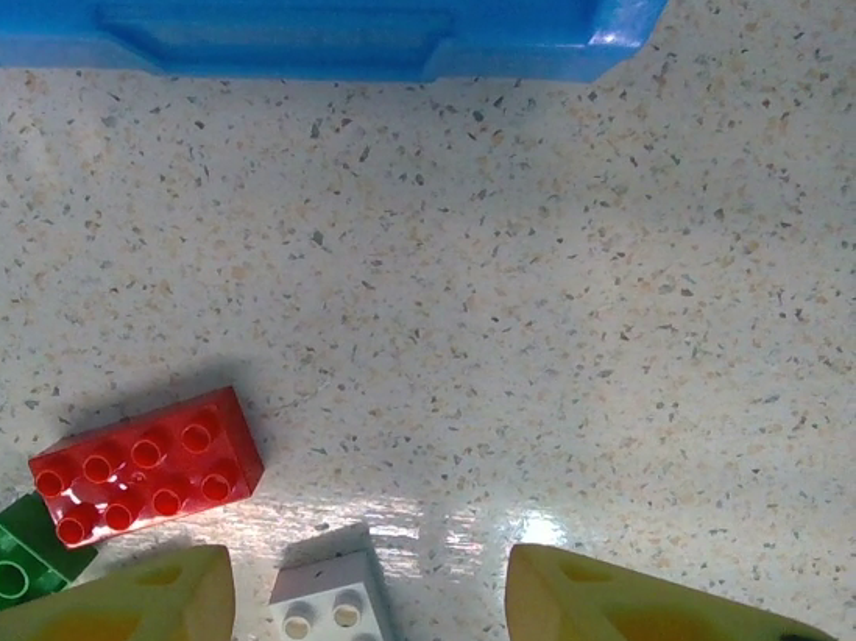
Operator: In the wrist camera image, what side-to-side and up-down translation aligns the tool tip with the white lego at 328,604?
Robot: The move is 11 mm left and 83 mm down.
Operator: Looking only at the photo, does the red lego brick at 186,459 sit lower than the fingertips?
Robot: Nope.
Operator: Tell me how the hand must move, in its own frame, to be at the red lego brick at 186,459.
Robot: In the end effector's own frame, reaching the red lego brick at 186,459 takes a move of 54 mm left, 39 mm down and 82 mm forward.
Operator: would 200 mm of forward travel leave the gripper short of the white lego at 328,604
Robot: nope
